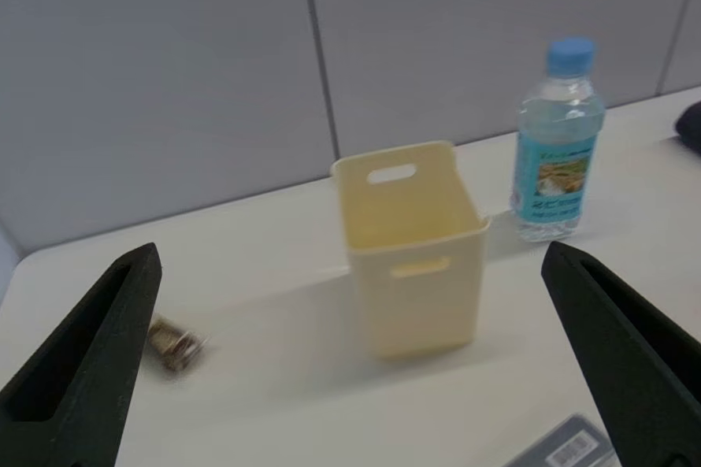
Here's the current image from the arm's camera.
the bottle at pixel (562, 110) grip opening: 0.060 m.
